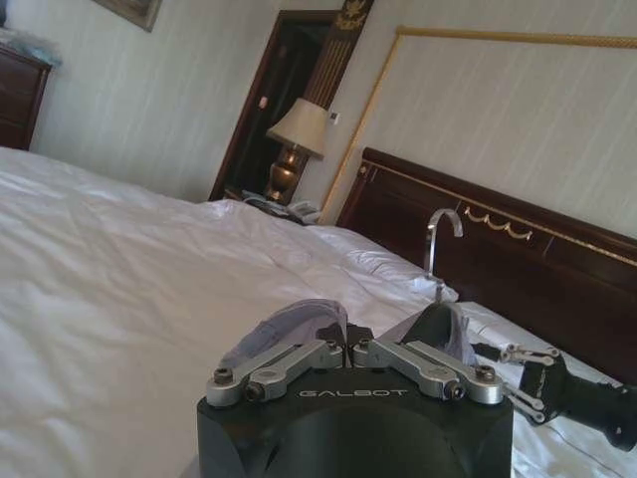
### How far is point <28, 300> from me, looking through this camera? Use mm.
It's 586 mm away.

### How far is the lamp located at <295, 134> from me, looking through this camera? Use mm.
It's 2636 mm away.

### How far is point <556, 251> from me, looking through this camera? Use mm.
It's 1726 mm away.

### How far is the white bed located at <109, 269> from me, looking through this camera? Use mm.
It's 794 mm away.

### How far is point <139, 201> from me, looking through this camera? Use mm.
It's 1394 mm away.

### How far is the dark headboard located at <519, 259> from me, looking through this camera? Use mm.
It's 1829 mm away.

